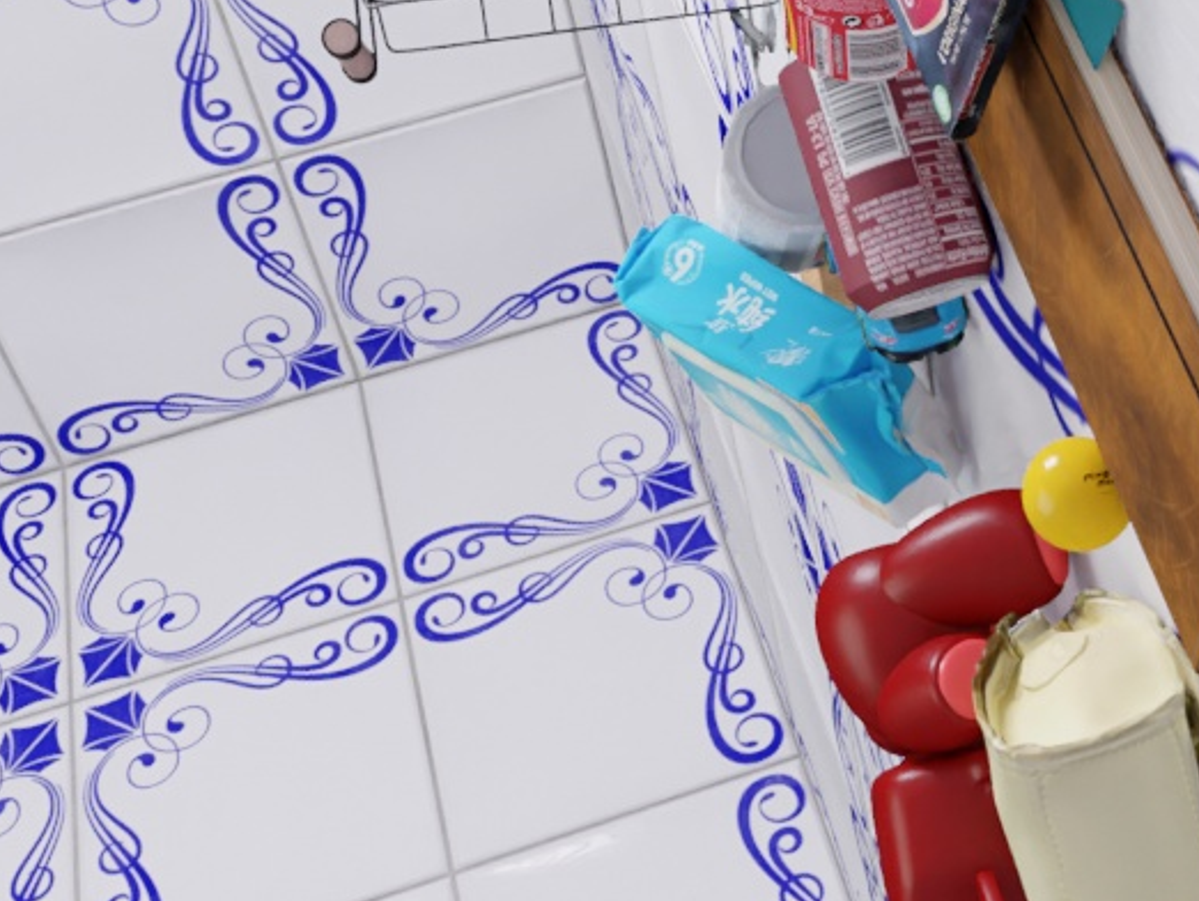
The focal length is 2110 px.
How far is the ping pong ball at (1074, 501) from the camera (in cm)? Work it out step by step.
Edge pixels: (1048, 444), (1092, 552)
Actual span ≈ 4.1 cm
Span in pixels = √((1092 - 1048)² + (552 - 444)²) = 117 px
Depth = focal length · actual span / span in pixels = 2110 · 4.1 / 117 = 73.9 cm
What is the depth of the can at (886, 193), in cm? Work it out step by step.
Edge pixels: (800, 60), (882, 317)
Actual span ≈ 11.0 cm
Span in pixels = √((882 - 800)² + (317 - 60)²) = 270 px
Depth = focal length · actual span / span in pixels = 2110 · 11.0 / 270 = 86.0 cm
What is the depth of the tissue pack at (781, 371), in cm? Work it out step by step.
Edge pixels: (621, 262), (950, 491)
Actual span ≈ 20.4 cm
Span in pixels = √((950 - 621)² + (491 - 262)²) = 401 px
Depth = focal length · actual span / span in pixels = 2110 · 20.4 / 401 = 107.3 cm
